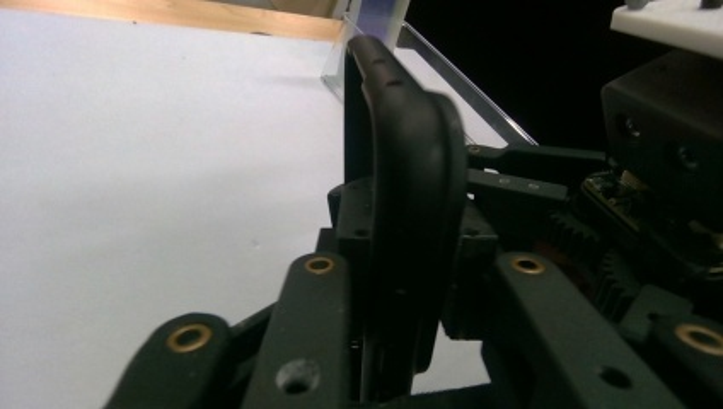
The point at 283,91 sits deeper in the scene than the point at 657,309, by 29.2 cm.
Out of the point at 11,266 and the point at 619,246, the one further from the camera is the point at 11,266.
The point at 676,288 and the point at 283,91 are 34.4 cm apart.
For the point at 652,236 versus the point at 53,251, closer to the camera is the point at 652,236.
